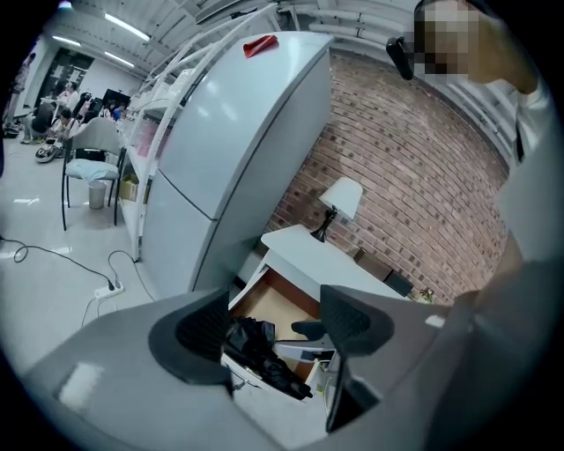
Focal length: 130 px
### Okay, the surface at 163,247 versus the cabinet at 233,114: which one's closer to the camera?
The cabinet at 233,114.

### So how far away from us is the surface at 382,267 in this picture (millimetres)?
639 millimetres.

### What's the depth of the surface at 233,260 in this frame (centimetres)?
75.5 centimetres.

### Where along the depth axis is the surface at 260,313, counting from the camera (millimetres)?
410 millimetres.

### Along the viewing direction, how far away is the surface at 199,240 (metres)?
0.416 metres.

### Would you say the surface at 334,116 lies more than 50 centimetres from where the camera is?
Yep.

